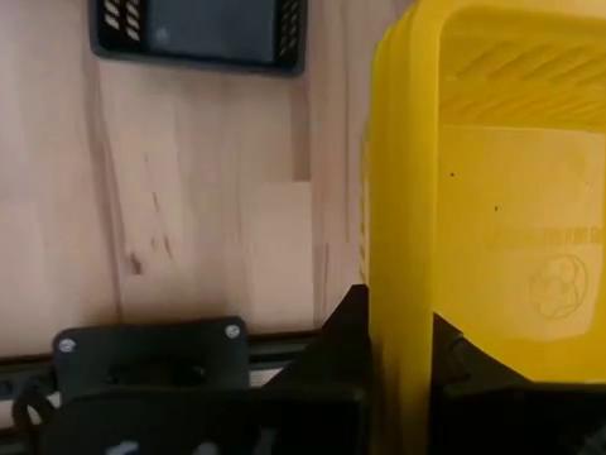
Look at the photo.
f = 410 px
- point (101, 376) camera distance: 29.4 cm.
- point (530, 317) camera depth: 16.5 cm.
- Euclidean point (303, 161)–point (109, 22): 14.6 cm.
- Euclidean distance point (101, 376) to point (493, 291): 26.5 cm.
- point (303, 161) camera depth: 31.1 cm.
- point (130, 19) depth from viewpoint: 26.2 cm.
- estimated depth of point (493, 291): 16.1 cm.
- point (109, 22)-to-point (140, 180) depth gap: 5.8 cm.
